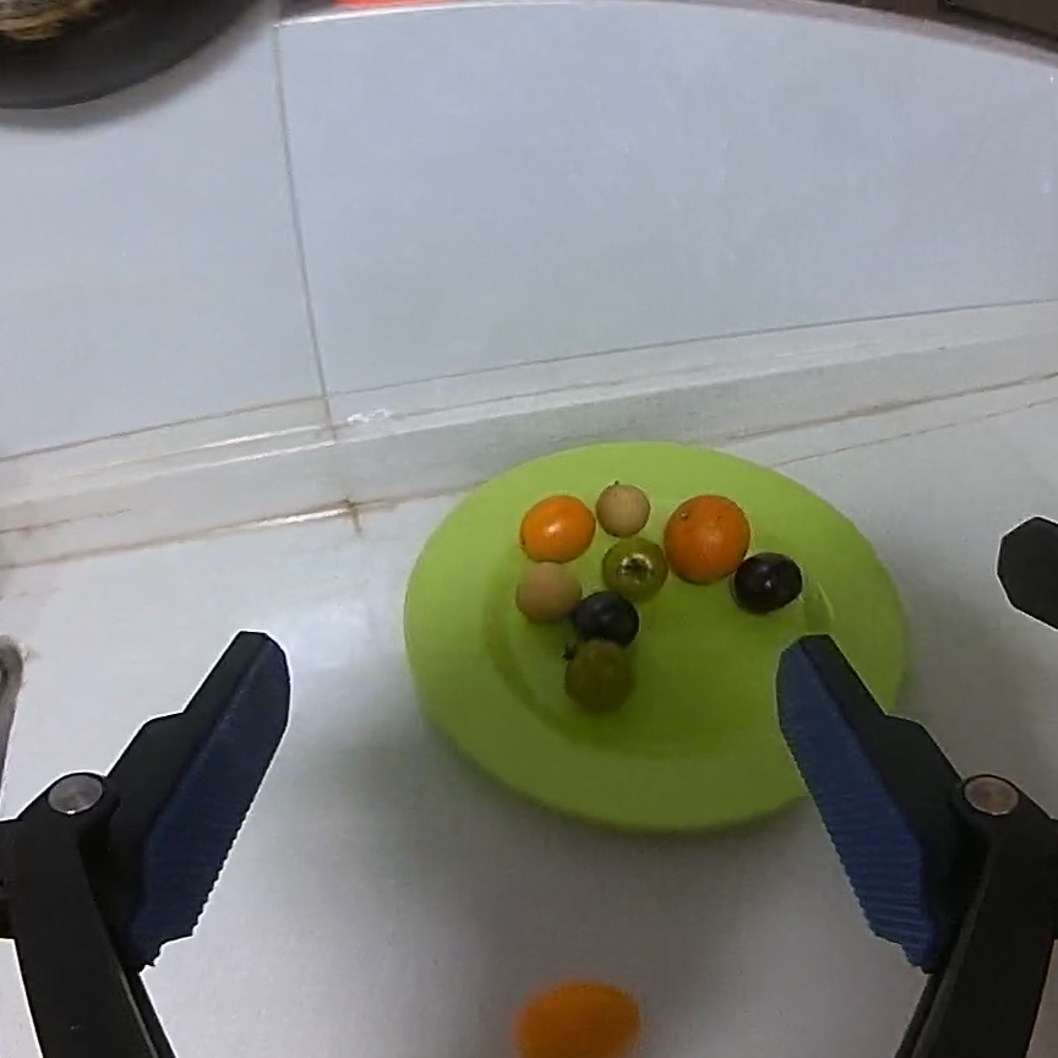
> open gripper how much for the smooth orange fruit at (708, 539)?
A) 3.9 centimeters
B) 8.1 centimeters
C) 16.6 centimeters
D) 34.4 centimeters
A)
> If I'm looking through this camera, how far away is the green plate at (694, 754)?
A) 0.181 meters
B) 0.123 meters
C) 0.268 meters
C)
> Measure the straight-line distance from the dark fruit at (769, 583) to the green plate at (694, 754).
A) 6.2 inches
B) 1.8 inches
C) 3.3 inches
C)
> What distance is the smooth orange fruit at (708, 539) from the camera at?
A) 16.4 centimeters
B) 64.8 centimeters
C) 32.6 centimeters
C)
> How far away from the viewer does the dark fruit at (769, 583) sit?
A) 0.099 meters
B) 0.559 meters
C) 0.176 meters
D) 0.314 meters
D)
